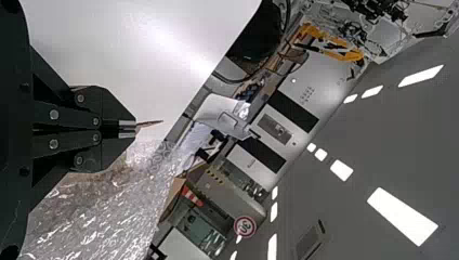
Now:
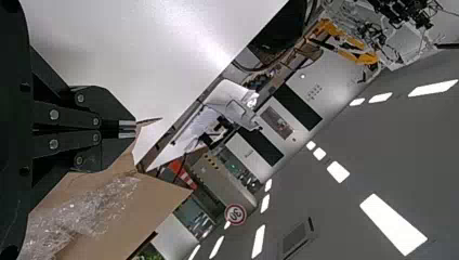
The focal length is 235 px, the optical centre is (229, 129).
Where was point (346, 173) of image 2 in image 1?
[350, 170]
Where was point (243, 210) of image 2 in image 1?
[252, 222]
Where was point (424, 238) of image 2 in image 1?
[435, 226]
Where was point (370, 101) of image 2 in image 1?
[363, 96]
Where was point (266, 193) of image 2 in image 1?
[274, 201]
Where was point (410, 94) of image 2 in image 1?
[400, 85]
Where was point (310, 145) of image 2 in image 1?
[310, 147]
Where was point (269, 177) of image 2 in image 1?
[274, 184]
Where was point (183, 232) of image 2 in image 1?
[196, 253]
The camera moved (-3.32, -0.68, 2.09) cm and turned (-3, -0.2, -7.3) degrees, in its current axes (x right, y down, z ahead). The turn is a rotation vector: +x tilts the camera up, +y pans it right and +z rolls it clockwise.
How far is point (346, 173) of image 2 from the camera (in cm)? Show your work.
Same point in image 1: (350, 170)
Lens distortion: small
Without the rotation = (350, 170) rotated by (3, 0.2, 7.3) degrees = (345, 172)
Shift in x = 345 - 346 = -1 px, too small to triangulate
Depth by eye ≈ 458.3 cm
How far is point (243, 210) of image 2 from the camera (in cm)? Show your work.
Same point in image 1: (252, 222)
Lens distortion: small
Without the rotation = (252, 222) rotated by (3, 0.2, 7.3) degrees = (241, 210)
Shift in x = 241 - 243 = -2 px, too small to triangulate
Depth by eye ≈ 487.9 cm
